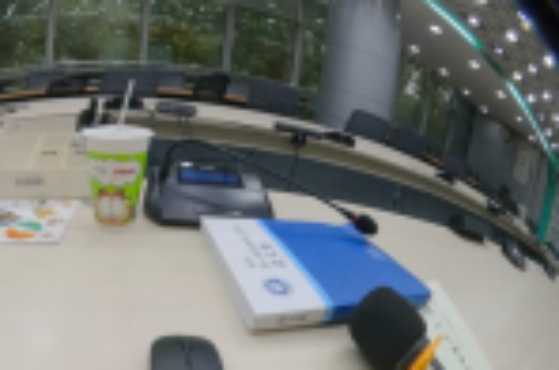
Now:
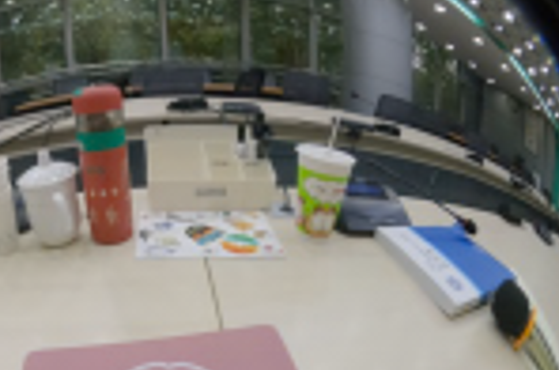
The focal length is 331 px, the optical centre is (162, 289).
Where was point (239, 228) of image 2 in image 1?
[38, 215]
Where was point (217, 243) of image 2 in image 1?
[3, 229]
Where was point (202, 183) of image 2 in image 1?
[20, 171]
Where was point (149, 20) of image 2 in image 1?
[132, 22]
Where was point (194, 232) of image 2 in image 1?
out of view
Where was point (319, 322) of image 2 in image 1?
[29, 310]
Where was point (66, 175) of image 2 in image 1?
out of view
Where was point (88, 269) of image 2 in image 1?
out of view
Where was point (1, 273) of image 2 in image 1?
out of view
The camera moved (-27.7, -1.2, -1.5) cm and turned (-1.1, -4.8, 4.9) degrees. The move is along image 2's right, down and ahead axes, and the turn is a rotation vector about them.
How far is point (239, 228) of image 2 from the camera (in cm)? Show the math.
Same point in image 1: (38, 215)
Lens distortion: too large to triangulate
Depth ≈ 50.0 cm
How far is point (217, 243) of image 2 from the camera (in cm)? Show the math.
Same point in image 1: (3, 229)
Lens distortion: too large to triangulate
Depth ≈ 46.8 cm
